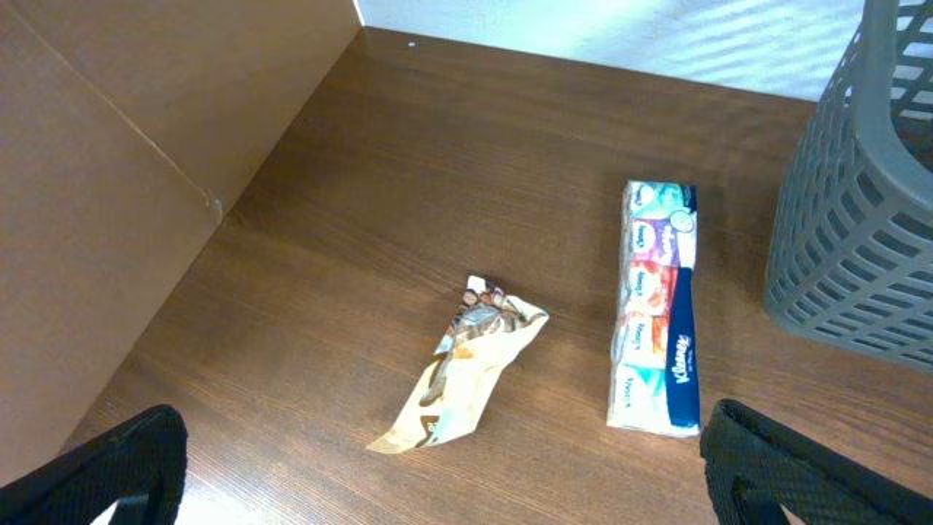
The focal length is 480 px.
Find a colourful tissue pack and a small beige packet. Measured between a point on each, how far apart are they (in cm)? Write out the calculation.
Colourful tissue pack: at (656, 381), depth ≈ 43.1 cm
Small beige packet: at (497, 323), depth ≈ 48.0 cm
Gap across the image ≈ 15.0 cm
Depth gap = 48.0 − 43.1 = 4.9 cm
Straight-line distance = √(gap across the image² + depth gap²) = √(15.0² + 4.9²) = 15.8 cm
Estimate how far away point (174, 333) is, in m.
0.59
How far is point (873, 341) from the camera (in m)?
0.42
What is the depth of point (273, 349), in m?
0.56
